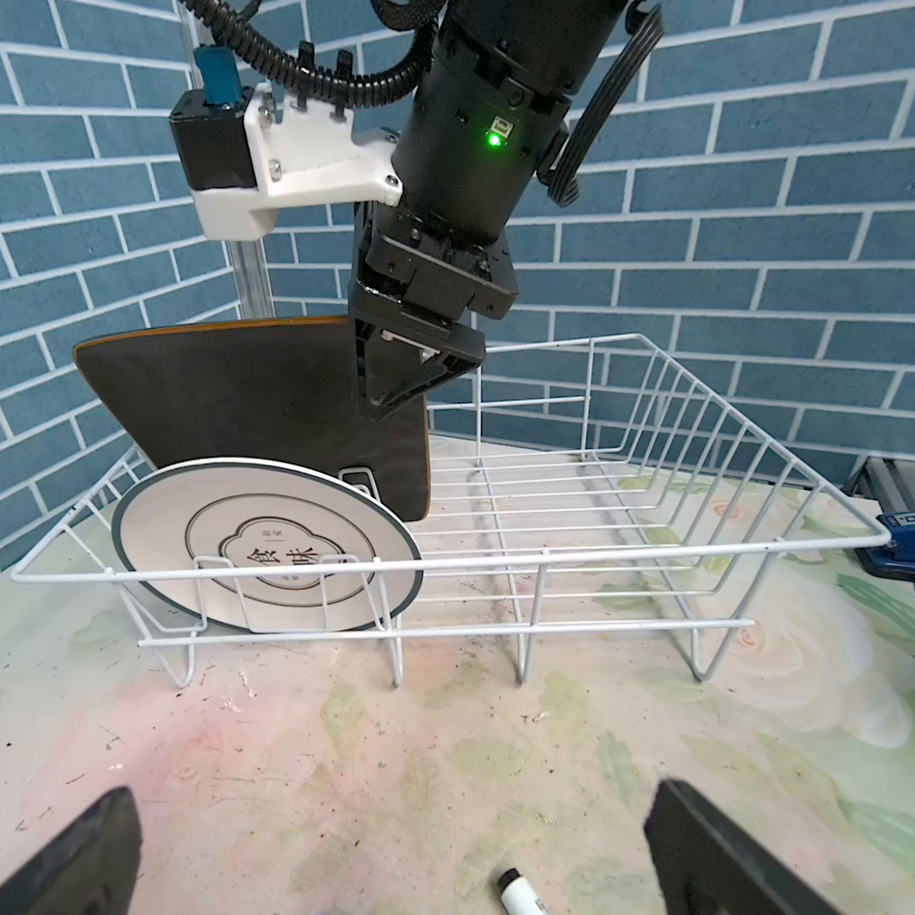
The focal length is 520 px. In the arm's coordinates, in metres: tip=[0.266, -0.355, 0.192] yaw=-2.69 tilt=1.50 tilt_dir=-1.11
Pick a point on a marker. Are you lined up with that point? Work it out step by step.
Marker: pixel (518, 896)
Going straight down, the gripper lands: below the image
Gap right in the image ≈ 0.046 m
Gap up in the image ≈ 0.062 m
Image right, in the arm's axes = (cos(yaw), sin(yaw)) = (cos(-2.69), sin(-2.69)) = (-0.900, -0.436)
Image up, in the arm's axes = (-sin(yaw), cos(yaw)) = (0.436, -0.900)
Move = gap right × image right + gap up × image up = 0.046 × (-0.900, -0.436) + 0.062 × (0.436, -0.900) = (-0.014, -0.076) m
Goal = tip + move = (0.266, -0.355) + (-0.014, -0.076) = (0.252, -0.431) m
Length of the move = √((-0.014)² + (-0.076)²) = 0.077 m
Lined up (within 0.02 m)? 0.077 ≥ 0.02, so no
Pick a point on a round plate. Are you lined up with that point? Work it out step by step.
Round plate: pixel (250, 511)
Going straight down, the gripper lands: below the image
Gap right in the image ≈ -0.080 m
Gap up in the image ≈ 0.192 m
Image right, in the arm's axes = (cos(yaw), sin(yaw)) = (cos(-2.69), sin(-2.69)) = (-0.900, -0.436)
Image up, in the arm's axes = (-sin(yaw), cos(yaw)) = (0.436, -0.900)
Move = gap right × image right + gap up × image up = -0.080 × (-0.900, -0.436) + 0.192 × (0.436, -0.900) = (0.156, -0.138) m
Goal = tip + move = (0.266, -0.355) + (0.156, -0.138) = (0.422, -0.493) m
Length of the move = √(0.156² + (-0.138)²) = 0.208 m
Lined up (within 0.02 m)? 0.208 ≥ 0.02, so no
